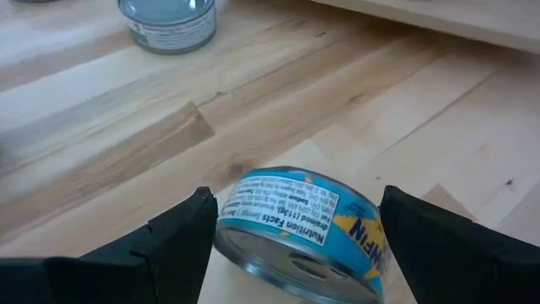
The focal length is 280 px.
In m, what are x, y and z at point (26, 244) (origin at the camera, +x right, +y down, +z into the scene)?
(-0.145, 0.055, 0.166)

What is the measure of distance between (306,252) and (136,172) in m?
0.14

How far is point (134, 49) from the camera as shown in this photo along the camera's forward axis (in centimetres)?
26.0

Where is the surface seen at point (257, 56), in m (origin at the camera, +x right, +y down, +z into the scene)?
(-0.011, -0.091, 0.267)

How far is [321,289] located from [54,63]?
0.915ft

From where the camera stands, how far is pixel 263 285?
16.4 centimetres

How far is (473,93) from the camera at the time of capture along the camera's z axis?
26.3 centimetres

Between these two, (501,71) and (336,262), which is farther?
(501,71)

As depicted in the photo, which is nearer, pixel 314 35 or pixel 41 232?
pixel 41 232

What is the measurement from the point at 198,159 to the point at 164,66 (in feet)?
0.34

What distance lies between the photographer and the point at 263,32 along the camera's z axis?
28.6 cm

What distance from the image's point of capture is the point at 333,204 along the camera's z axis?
4.23 inches

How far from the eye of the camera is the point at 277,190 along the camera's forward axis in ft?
0.37

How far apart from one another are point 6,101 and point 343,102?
0.890 ft

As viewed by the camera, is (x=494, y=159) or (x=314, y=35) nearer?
(x=494, y=159)

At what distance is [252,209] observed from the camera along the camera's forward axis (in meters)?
0.11

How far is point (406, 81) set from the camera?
0.866 ft

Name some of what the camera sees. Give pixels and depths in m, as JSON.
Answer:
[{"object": "curved labelled wall", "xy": [224, 215], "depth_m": 0.117}, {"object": "blue-and-yellow tin", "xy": [296, 229], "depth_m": 0.101}]
